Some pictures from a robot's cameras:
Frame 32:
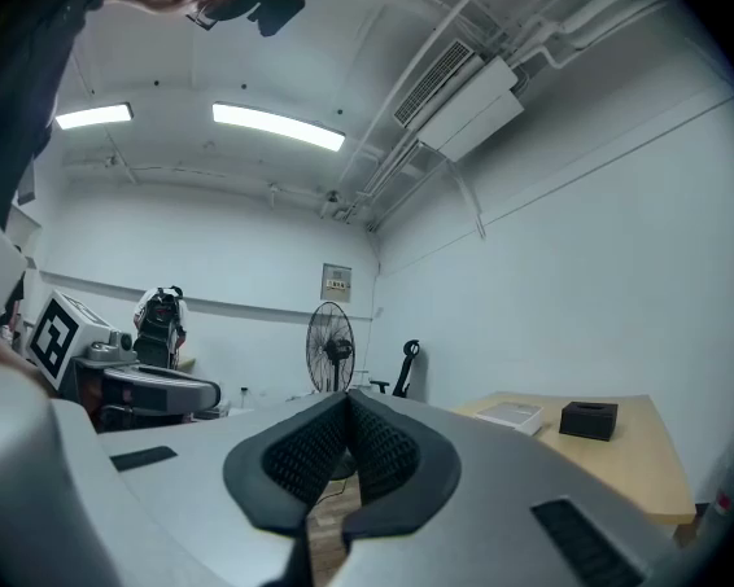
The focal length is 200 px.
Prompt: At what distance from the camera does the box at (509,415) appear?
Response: Depth: 0.59 metres.

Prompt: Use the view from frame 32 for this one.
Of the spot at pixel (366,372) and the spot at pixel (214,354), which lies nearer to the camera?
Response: The spot at pixel (214,354) is closest.

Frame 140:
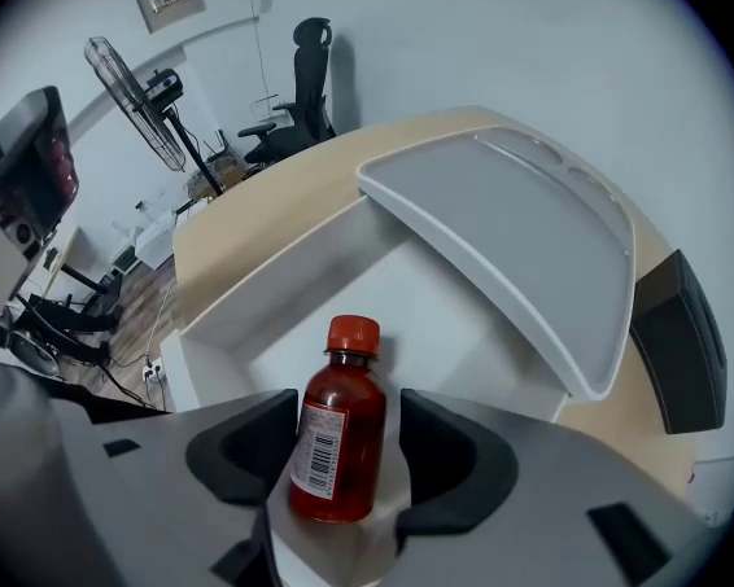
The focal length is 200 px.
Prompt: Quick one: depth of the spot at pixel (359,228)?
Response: About 0.15 metres from the camera.

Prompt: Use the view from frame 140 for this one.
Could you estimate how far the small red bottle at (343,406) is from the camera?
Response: It's 0.07 metres away.

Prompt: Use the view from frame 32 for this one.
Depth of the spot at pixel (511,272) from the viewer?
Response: Depth: 1.34 metres.

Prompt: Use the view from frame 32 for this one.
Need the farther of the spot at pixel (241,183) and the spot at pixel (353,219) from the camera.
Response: the spot at pixel (353,219)

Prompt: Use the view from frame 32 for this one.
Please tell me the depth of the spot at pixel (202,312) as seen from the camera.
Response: The depth is 1.90 metres.

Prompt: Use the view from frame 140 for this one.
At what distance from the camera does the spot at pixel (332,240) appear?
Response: Somewhere near 0.14 metres.

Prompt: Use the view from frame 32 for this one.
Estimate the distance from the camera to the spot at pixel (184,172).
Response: Close to 1.73 metres.

